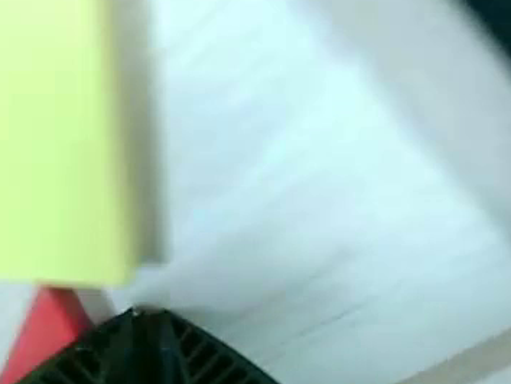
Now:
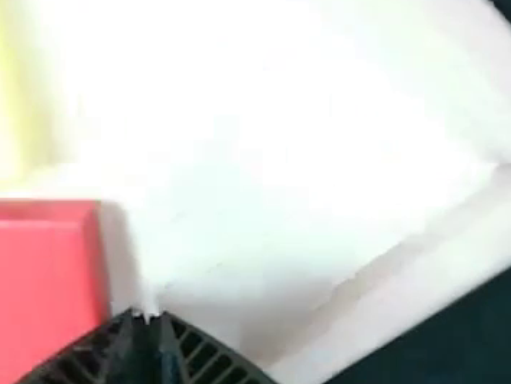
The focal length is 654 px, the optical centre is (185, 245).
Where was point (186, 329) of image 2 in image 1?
on the gripper
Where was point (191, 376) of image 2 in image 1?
on the gripper
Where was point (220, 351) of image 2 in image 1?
on the gripper
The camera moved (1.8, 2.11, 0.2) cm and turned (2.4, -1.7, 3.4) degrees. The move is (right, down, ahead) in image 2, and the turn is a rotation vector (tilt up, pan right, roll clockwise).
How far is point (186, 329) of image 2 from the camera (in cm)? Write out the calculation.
In image 1: it moves with the camera, so can't triangulate
Depth by eye ≈ 11.9 cm
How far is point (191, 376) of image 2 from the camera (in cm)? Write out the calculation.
In image 1: it moves with the camera, so can't triangulate
Depth by eye ≈ 11.0 cm
